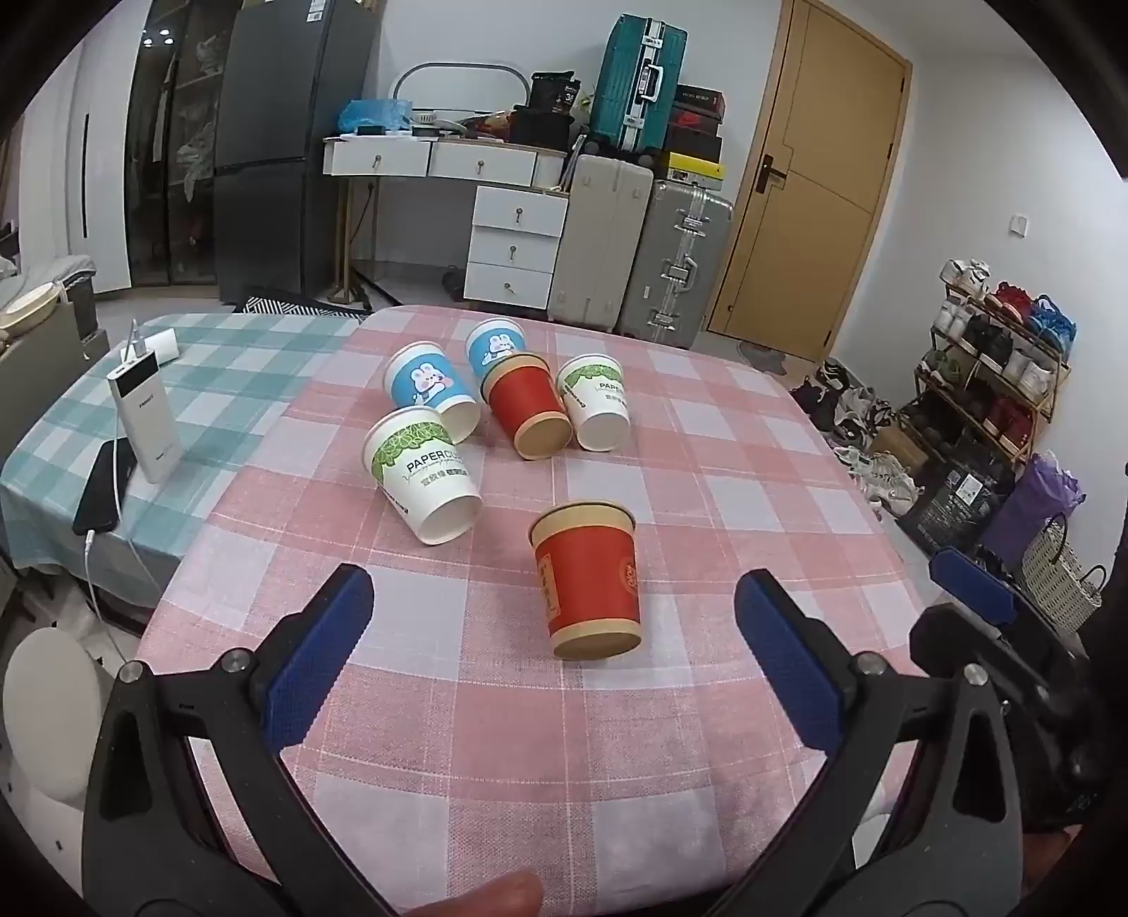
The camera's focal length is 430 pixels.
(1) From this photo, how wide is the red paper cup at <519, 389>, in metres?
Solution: 0.059 metres or so.
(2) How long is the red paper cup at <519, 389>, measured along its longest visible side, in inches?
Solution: I make the red paper cup at <519, 389> about 4.0 inches.
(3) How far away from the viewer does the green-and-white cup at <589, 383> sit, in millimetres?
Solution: Depth: 428 millimetres.
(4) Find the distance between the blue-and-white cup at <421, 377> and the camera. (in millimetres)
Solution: Looks like 378 millimetres.
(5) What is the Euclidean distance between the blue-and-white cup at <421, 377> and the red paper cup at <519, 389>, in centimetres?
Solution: Best guess: 9.1 centimetres.
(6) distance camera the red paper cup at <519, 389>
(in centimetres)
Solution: It's roughly 39.9 centimetres from the lens.
